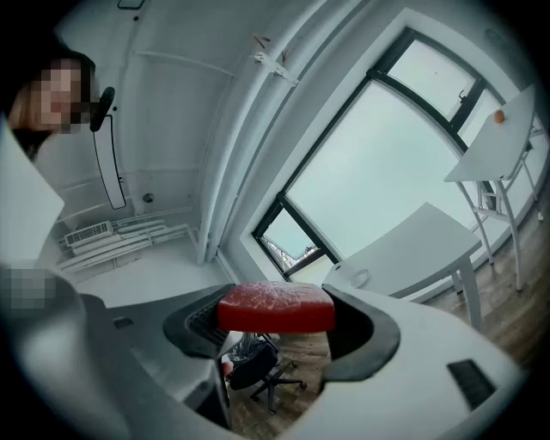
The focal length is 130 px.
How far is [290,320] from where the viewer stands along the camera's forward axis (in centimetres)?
6.6

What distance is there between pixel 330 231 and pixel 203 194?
6.788 ft

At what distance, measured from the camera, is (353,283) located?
1.882ft

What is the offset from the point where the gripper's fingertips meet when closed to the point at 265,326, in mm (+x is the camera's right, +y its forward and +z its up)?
(0, -41, -11)

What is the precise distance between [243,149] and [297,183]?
74.2cm

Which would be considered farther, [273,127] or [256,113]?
[273,127]

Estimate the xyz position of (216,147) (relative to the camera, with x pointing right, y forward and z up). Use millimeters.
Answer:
(-767, 1466, 940)

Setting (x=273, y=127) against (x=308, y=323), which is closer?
(x=308, y=323)

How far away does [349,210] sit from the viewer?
1.19 m

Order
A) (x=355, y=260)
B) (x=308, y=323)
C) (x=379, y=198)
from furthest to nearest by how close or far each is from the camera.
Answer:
(x=379, y=198), (x=355, y=260), (x=308, y=323)

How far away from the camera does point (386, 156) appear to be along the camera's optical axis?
85.4 cm

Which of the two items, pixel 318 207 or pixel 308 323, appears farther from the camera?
pixel 318 207

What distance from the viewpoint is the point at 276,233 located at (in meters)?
2.05

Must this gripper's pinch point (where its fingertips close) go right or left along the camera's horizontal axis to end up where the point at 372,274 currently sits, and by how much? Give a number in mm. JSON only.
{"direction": "right", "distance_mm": 467}

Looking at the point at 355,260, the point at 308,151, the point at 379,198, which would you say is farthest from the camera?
the point at 308,151

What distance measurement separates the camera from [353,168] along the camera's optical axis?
1065mm

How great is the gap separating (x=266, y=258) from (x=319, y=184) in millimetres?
1320

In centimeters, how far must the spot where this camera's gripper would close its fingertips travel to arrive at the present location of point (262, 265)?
187.2

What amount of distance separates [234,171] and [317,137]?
34.52 inches

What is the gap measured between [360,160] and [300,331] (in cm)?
135.6

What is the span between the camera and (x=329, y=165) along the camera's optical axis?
1203 mm

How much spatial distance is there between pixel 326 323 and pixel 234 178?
1.28m

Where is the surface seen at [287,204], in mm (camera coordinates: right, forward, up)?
(135, 1562, 183)

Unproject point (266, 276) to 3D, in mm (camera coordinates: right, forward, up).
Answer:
(-137, 1784, -814)

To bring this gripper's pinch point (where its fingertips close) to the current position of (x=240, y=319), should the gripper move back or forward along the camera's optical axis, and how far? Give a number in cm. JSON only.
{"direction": "back", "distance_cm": 3.9}

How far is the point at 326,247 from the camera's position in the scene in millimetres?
1366

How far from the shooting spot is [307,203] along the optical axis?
1480 millimetres
